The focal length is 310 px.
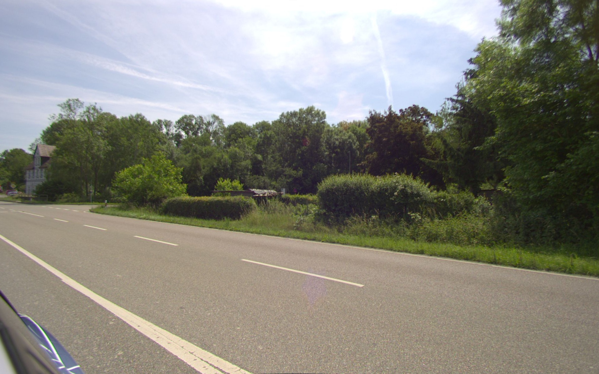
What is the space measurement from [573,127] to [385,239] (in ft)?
19.5

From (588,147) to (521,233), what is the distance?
8.63 feet

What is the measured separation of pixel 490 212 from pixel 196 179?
60.4 meters

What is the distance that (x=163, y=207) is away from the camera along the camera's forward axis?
24.8 m

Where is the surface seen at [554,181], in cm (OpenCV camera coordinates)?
(713, -13, 856)

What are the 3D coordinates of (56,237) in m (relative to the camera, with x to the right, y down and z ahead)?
(-8.48, 1.76, 11.06)

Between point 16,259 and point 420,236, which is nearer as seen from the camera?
point 16,259

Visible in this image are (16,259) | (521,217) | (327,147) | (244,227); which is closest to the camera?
(16,259)

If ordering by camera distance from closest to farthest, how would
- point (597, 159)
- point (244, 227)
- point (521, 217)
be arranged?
point (597, 159) → point (521, 217) → point (244, 227)

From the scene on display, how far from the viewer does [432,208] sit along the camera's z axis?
36.7ft

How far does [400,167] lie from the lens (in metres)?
36.4

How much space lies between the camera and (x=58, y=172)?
63.7 meters

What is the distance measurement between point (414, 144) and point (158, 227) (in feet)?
89.4

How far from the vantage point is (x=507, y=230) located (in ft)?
30.2

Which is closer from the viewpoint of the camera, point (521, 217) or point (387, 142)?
point (521, 217)

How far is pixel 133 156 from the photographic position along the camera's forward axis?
54.3 meters

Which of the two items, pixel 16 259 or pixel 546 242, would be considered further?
pixel 546 242

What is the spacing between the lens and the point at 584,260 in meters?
6.23

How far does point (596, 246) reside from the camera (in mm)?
7281

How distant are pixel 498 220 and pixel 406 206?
116 inches

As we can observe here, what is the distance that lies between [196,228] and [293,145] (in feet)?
157

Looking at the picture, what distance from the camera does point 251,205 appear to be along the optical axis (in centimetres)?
1808

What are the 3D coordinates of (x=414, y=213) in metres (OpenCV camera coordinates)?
(4.34, 0.99, 11.33)
